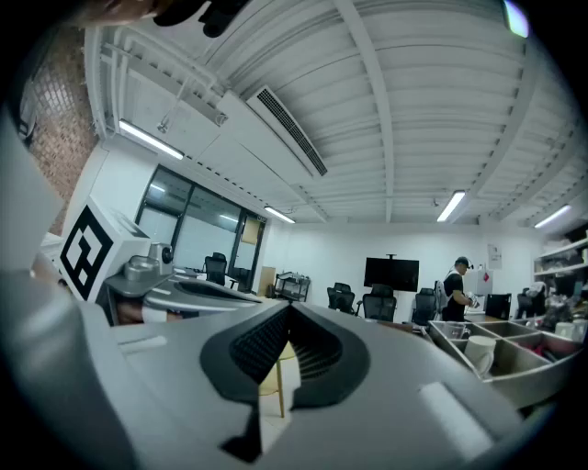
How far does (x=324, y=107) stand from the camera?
5.038ft

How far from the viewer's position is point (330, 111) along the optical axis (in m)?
1.561

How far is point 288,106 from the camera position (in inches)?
64.11

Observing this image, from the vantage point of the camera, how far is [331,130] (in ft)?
6.021

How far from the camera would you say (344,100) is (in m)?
1.364

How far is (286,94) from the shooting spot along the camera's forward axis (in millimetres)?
1469

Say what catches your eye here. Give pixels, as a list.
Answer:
- person [455,285]

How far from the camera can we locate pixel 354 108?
1.420m
